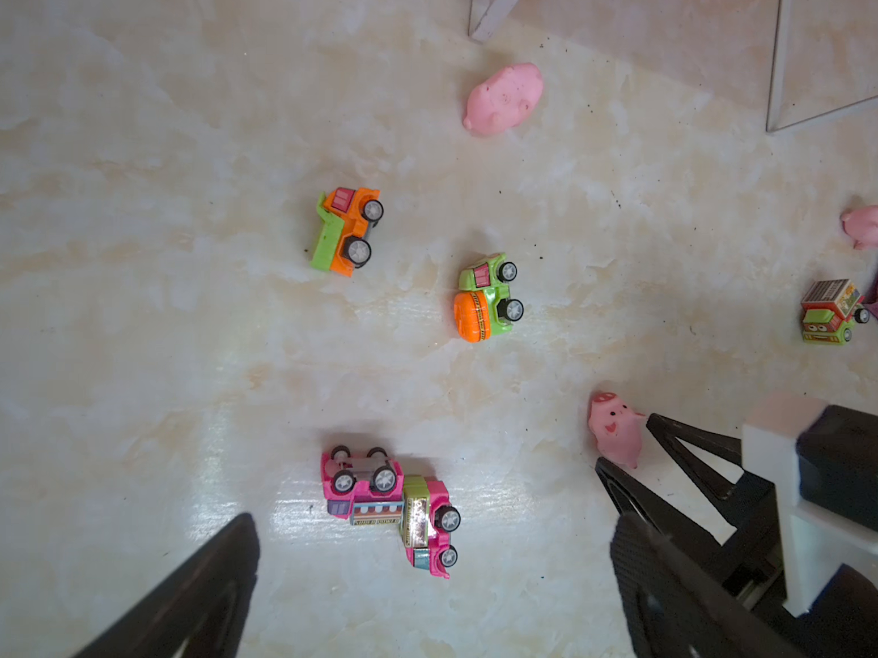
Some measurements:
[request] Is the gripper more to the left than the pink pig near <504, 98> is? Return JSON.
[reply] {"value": true}
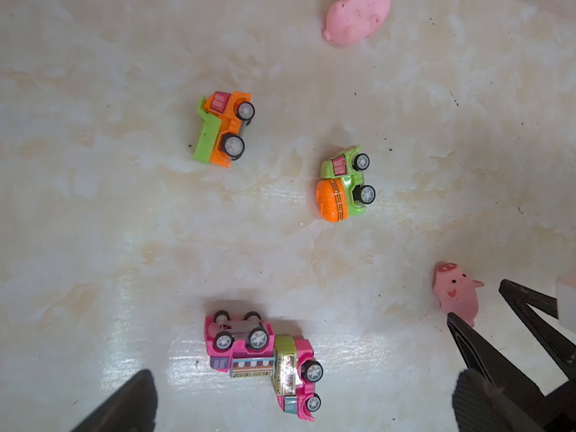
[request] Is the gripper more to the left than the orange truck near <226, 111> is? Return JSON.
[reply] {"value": false}
